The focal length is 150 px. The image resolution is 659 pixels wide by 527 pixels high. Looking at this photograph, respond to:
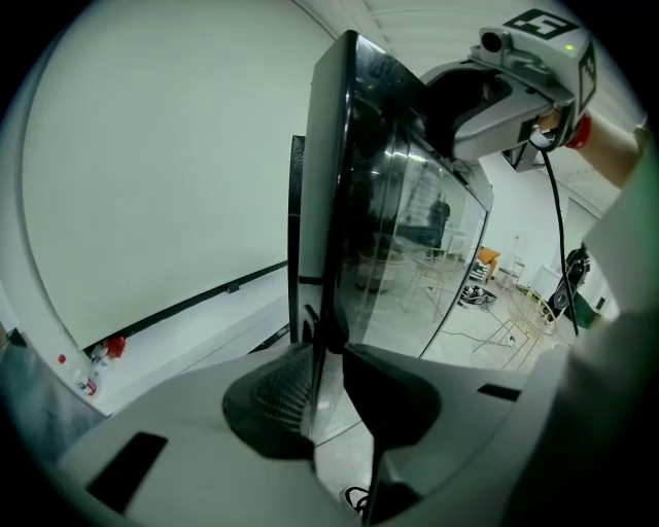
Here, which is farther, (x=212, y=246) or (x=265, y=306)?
(x=265, y=306)

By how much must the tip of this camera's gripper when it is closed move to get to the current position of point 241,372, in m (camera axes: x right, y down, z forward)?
(-0.044, -0.009, -0.057)

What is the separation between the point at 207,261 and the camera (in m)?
0.669

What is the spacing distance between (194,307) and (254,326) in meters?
0.375

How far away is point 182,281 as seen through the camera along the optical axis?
582 millimetres

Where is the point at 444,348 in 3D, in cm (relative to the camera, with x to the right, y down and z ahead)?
(98.7, 70.0, 104.4)

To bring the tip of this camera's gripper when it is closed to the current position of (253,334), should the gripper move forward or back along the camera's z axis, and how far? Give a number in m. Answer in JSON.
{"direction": "forward", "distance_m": 0.721}

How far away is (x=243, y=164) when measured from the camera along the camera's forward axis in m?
0.652

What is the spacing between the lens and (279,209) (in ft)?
3.121

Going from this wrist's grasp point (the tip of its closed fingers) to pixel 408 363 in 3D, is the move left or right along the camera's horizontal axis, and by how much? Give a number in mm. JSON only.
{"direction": "right", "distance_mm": 30}

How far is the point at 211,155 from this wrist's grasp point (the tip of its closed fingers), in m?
0.856

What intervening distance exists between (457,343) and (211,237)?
78.94 inches

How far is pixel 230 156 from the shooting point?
0.582m

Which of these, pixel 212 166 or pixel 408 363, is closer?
pixel 408 363

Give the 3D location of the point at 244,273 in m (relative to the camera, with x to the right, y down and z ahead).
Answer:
(-0.503, 0.045, 0.880)

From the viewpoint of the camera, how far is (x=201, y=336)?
583 mm

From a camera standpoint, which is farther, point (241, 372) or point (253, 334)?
point (253, 334)

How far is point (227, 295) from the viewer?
2.797 ft

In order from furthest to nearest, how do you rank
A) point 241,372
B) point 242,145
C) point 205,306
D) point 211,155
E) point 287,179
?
point 287,179 > point 205,306 > point 242,145 > point 211,155 > point 241,372

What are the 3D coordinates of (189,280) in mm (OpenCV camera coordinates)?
(-669, 71, 612)

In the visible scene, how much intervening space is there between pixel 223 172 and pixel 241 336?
0.849 m

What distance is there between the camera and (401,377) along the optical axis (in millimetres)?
54

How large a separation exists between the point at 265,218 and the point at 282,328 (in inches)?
29.76

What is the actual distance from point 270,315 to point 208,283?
0.404 metres

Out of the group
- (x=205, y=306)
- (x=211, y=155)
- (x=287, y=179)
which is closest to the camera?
(x=211, y=155)

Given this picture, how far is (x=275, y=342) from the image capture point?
1024mm

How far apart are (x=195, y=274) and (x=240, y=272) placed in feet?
0.855
